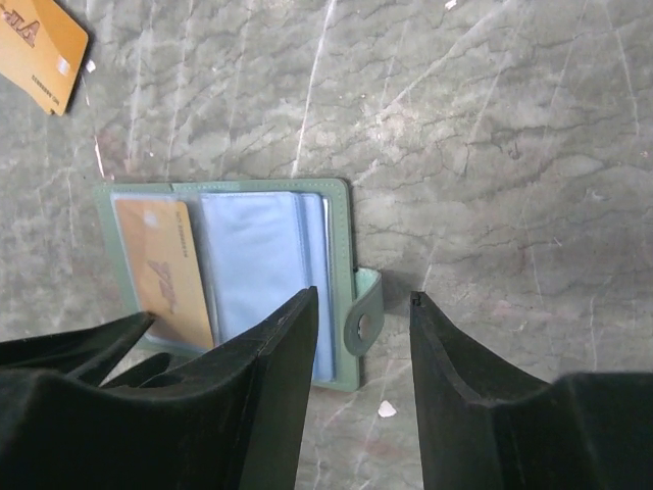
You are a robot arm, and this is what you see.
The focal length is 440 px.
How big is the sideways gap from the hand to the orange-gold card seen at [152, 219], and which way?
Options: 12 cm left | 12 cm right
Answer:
12 cm left
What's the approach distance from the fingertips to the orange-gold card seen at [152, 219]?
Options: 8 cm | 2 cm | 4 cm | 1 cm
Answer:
8 cm
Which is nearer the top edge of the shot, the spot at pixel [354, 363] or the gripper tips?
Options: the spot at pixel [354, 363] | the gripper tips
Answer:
the gripper tips
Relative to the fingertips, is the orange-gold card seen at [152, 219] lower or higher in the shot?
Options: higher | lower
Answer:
higher
